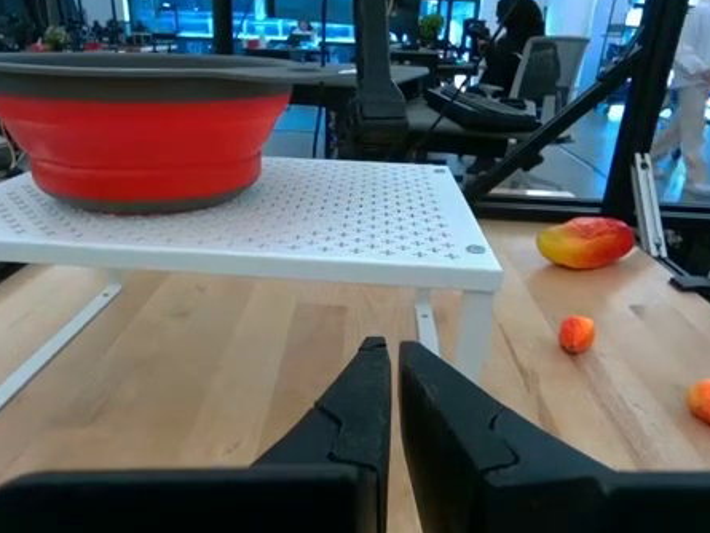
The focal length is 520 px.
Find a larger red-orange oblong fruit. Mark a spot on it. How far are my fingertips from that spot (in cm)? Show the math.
Where the fingertips would meet: pixel (390, 359), depth: about 11.0 cm
Larger red-orange oblong fruit: pixel (584, 244), depth: about 57.4 cm
Forward = object depth - fingertip depth = 57.4 - 11.0 = 46.4 cm
Right of the fingertips: about 26.0 cm
Down from the fingertips: about -4.6 cm
Straight-line distance = sqrt(forward^2 + right^2 + down^2) = sqrt(46.4^2 + 26.0^2 + (-4.6)^2) = 53.4 cm
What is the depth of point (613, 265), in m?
0.601
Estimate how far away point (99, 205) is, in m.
0.283
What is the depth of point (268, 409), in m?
0.354
